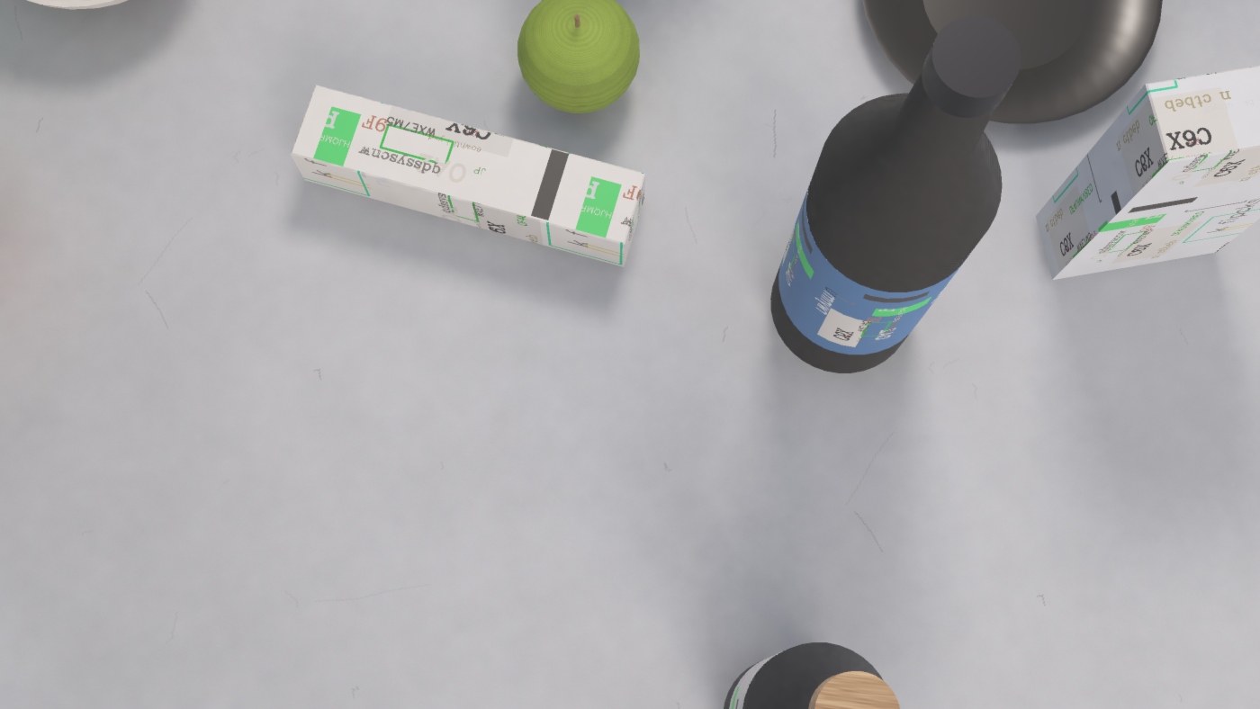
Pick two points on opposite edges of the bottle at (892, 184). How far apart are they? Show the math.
True span ≈ 7.4 cm
Opposite edges: (828, 136), (974, 247)
Span in the image = √((974 − 828)² + (247 − 136)²) = 183 px
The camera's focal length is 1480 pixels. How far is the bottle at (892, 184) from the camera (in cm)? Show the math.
Depth = focal length × true span / span in the image = 1480 × 7.4 / 183 = 59.8 cm
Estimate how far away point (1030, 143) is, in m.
0.814
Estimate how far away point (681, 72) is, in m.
0.822
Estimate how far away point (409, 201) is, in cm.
78.8
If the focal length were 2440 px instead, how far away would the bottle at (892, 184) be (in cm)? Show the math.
Depth = focal length × true span / span in the image = 2440 × 7.4 / 183 = 98.7 cm
